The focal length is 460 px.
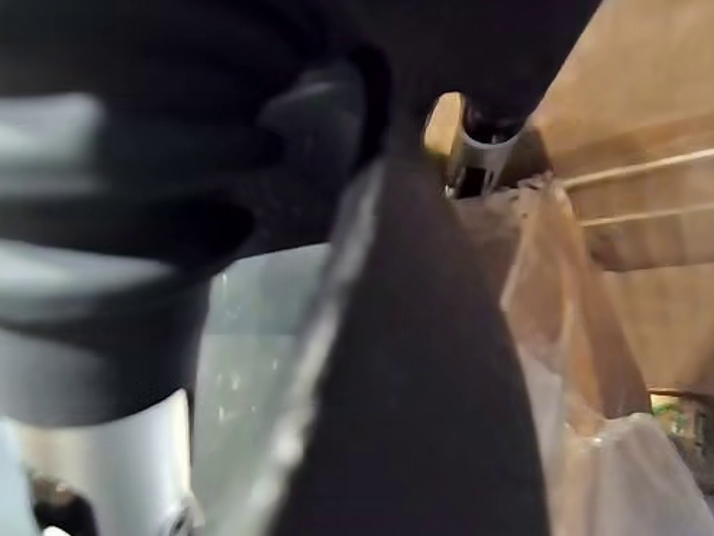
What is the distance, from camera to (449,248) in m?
0.073

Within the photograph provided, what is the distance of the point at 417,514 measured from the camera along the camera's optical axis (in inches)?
2.33

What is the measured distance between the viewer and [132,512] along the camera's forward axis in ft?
0.237

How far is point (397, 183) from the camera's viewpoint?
0.064m

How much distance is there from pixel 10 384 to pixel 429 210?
0.209ft

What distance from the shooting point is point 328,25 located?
71mm

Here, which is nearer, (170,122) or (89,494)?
(170,122)

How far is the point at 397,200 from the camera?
62 millimetres

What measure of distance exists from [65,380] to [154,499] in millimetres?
26

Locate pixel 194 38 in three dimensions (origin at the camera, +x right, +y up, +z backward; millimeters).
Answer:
(-15, 21, -46)

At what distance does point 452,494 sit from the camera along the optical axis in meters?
0.066

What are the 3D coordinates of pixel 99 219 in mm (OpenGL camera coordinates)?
(-28, 5, -50)

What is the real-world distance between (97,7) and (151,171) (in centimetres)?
1.7

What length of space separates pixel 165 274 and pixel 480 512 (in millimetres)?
57

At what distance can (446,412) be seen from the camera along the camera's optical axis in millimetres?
66

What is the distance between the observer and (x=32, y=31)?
0.048 metres

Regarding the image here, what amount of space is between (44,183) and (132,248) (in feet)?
0.041

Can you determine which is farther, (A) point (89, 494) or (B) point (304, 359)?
(A) point (89, 494)

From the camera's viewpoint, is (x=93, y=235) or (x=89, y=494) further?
(x=89, y=494)

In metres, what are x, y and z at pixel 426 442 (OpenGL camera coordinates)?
(0.010, -0.025, -0.062)
